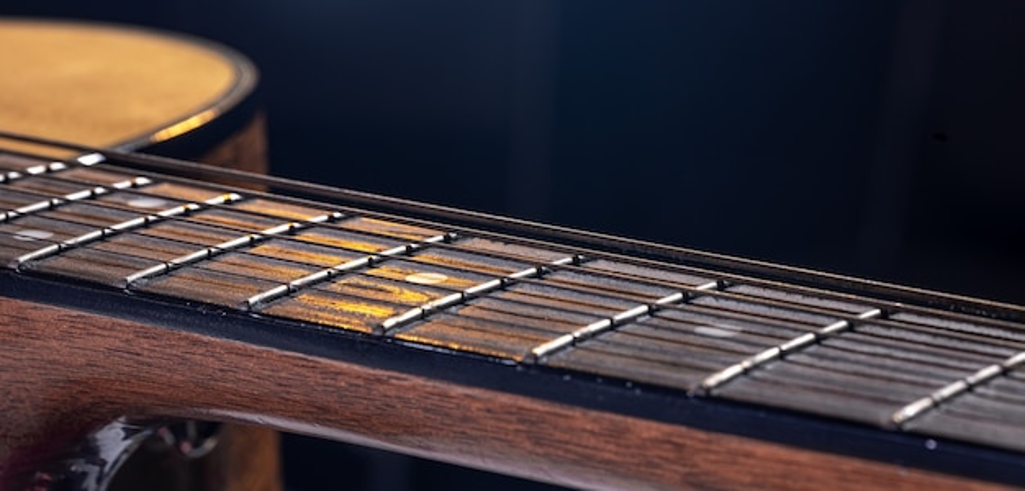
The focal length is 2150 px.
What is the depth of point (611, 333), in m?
0.319
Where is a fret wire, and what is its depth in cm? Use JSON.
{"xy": [118, 229], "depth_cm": 36.1}
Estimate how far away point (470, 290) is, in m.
0.334
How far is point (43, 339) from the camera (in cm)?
34.2
